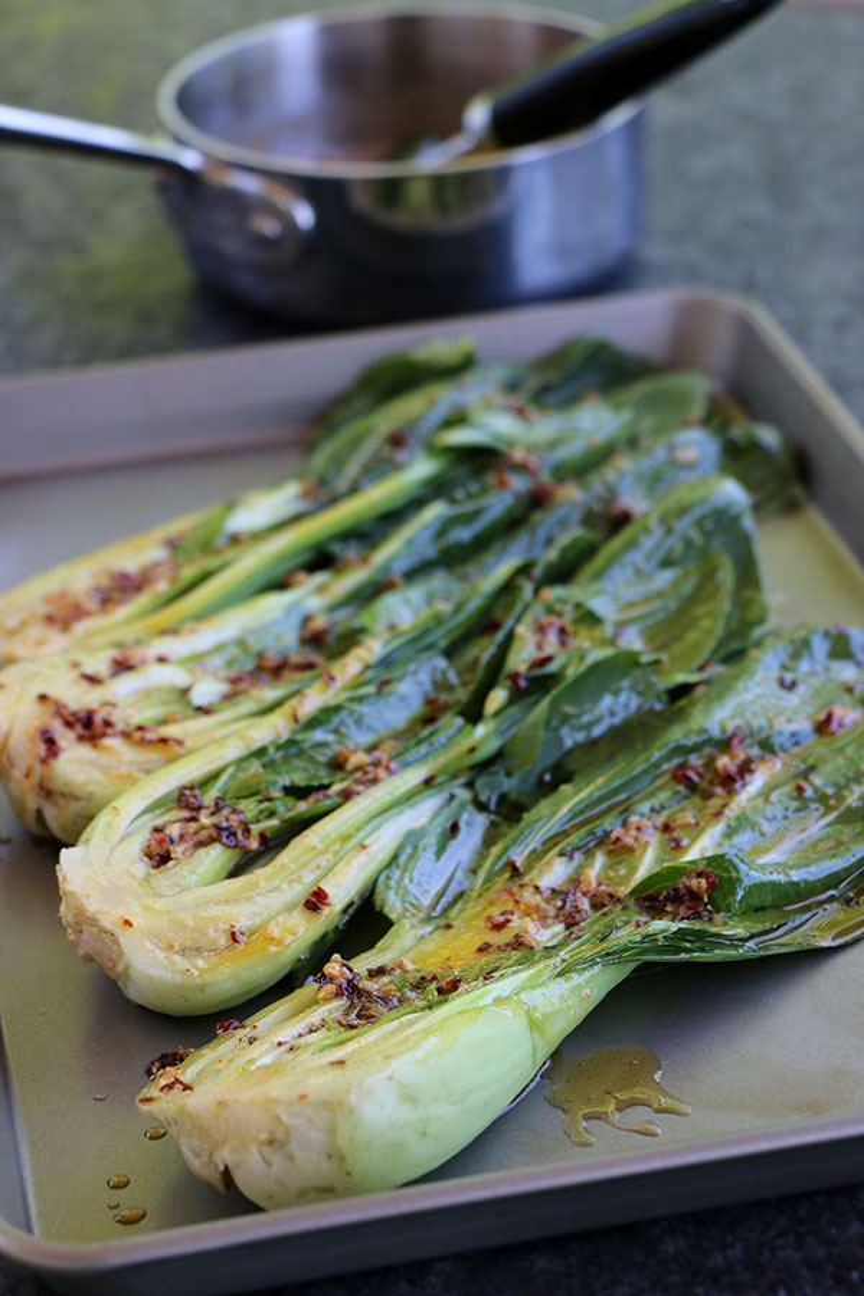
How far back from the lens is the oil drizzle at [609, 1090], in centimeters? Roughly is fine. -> around 45 centimeters
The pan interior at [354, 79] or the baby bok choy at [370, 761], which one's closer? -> the baby bok choy
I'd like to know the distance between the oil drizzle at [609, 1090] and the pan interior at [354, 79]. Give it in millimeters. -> around 439 millimeters
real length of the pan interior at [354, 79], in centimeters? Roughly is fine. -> around 15 centimeters
